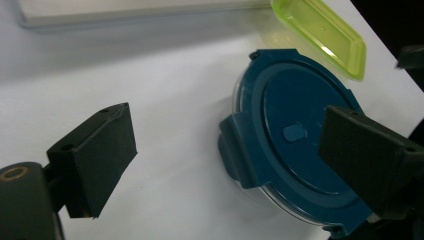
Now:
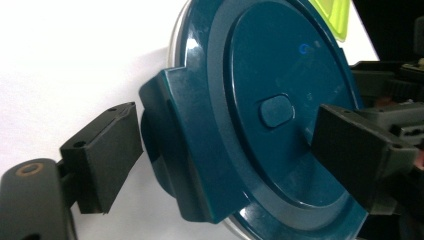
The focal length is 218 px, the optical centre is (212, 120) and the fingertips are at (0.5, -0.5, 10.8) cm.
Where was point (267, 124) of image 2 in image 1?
[287, 140]
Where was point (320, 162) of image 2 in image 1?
[328, 165]
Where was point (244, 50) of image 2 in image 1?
[272, 100]
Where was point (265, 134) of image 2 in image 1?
[287, 145]
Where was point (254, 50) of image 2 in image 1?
[278, 99]
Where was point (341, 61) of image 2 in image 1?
[350, 100]
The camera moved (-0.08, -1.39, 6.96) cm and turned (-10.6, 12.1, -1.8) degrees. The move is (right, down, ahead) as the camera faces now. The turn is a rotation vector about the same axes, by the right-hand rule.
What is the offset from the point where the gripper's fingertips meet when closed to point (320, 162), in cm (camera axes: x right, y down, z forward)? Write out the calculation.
Same point in image 1: (328, 165)
Lens distortion: small
Corrected for the turn = (328, 165) rotated by (10.6, -12.1, 1.8) degrees = (272, 125)
Parallax in x = 272 - 320 = -48 px
Pixels from centre = 272 - 212 = 60 px
Depth = (focal length · move right - pixels from centre · move ahead) / parallax = (218 · (-0.08) - 60 · 6.96) / (-48) = (-17.44 - 417.6) / (-48) = -435.04 / (-48) = 9.1 cm
Right of the camera = (x - centre x) · depth / focal length = (320 - 212) · 9.1 / 218 = 4.5 cm
Down from the camera = (y - centre y) · depth / focal length = (162 - 120) · 9.1 / 218 = 1.8 cm
From the fingertips = (right, down, depth) - fingertips = (4.5, 1.8, 9.1) - (0.5, -0.5, 10.8) = (4.0, 2.3, -1.7) cm
Is that point where the fingertips would close? maybe
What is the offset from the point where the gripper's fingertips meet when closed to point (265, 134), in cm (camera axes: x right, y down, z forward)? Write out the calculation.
Same point in image 1: (287, 145)
Lens distortion: small
Corrected for the turn = (287, 145) rotated by (10.6, -12.1, 1.8) degrees = (238, 106)
Parallax in y = 106 - 134 = -28 px
Pixels from centre = 106 - 120 = -14 px
Depth = (focal length · move down - pixels from centre · move ahead) / parallax = (218 · (-1.39) - (-14) · 6.96) / (-28) = (-303.02 - (-97.44)) / (-28) = -205.58 / (-28) = 7.3 cm
Right of the camera = (x - centre x) · depth / focal length = (265 - 212) · 7.3 / 218 = 1.8 cm
Down from the camera = (y - centre y) · depth / focal length = (134 - 120) · 7.3 / 218 = 0.5 cm
From the fingertips = (right, down, depth) - fingertips = (1.8, 0.5, 7.3) - (0.5, -0.5, 10.8) = (1.3, 1.0, -3.5) cm
Is that point where the fingertips would close? maybe
